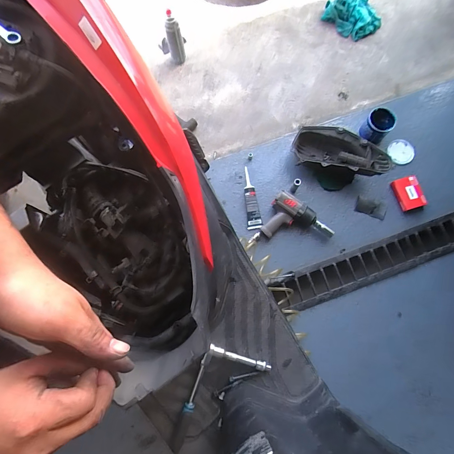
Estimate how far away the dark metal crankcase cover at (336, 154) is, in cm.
104.2
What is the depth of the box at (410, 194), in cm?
105.9
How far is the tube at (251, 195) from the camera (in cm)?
106.1
